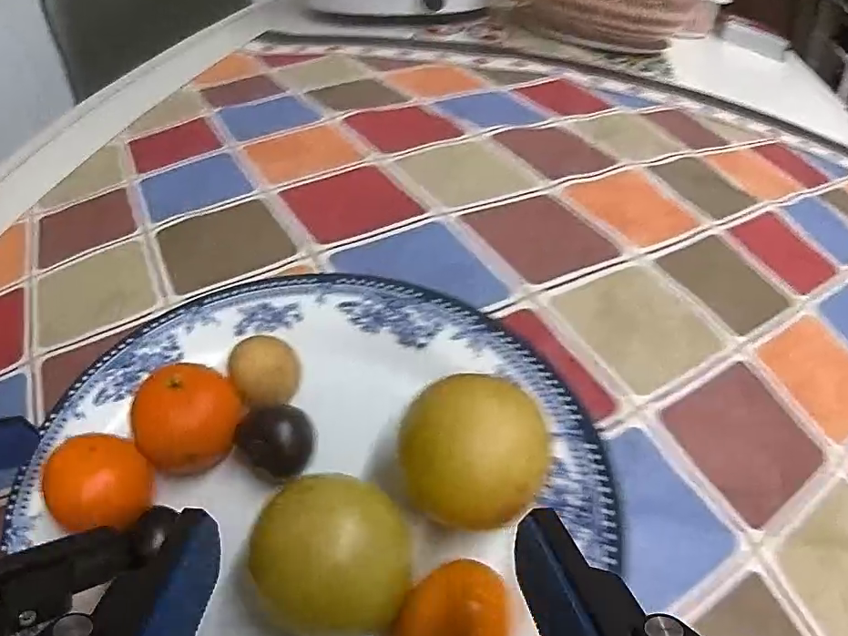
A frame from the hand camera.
**If you stuck a marker halfway between the small orange at [452, 629] and the small yellow fruit at [265, 369], which side of the marker would the small orange at [452, 629] be on, left or right?
A) left B) right**
B

**If the small yellow fruit at [265, 369] should be pushed away from the small orange at [452, 629], do the fingers go on its right or left side in the camera image?
A) left B) right**
B

**Which is nearer to bumping into the bottom border of the picture: the small yellow fruit at [265, 369] or the small orange at [452, 629]?
A) the small yellow fruit B) the small orange**
B

**Suppose the lens is sharp at the distance of the small orange at [452, 629]. Is the small yellow fruit at [265, 369] blurry from being behind the focus or in front of the focus?
A) in front of the focus B) behind the focus**
B

